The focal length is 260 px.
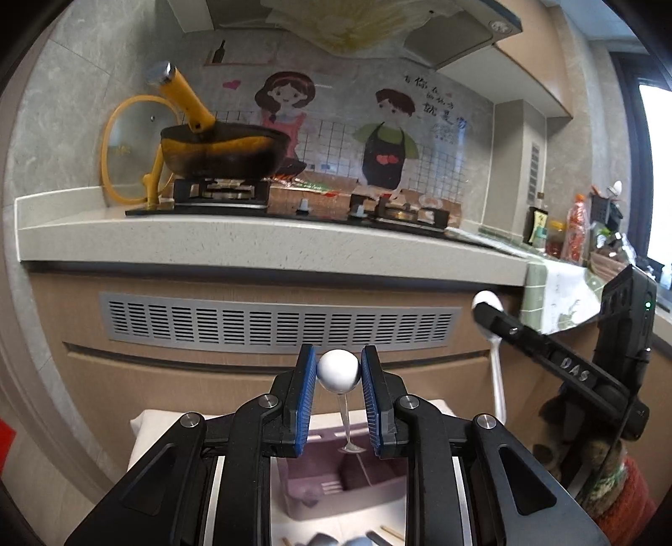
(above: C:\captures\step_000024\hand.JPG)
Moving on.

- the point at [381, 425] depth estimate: 0.068 meters
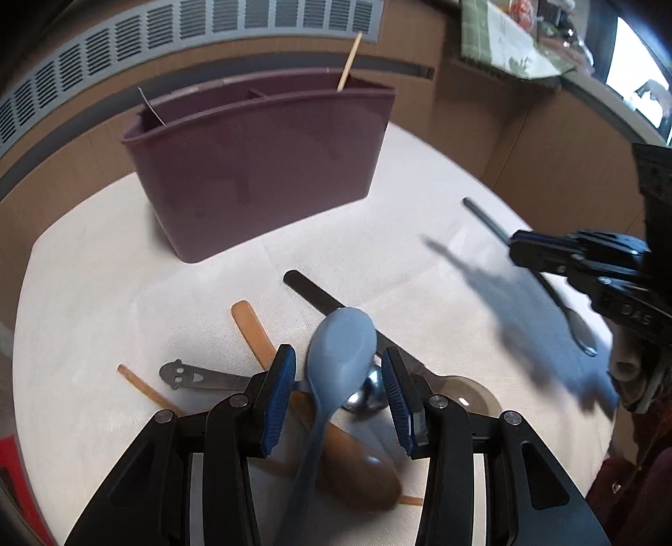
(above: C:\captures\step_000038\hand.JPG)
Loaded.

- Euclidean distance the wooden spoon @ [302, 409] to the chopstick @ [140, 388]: 0.099 meters
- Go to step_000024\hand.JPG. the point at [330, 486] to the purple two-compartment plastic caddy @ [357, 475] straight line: 0.077 meters
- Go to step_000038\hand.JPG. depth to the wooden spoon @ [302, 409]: 0.118 meters
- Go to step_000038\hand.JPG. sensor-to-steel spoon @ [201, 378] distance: 0.122 meters
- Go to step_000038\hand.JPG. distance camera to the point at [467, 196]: 0.259 meters
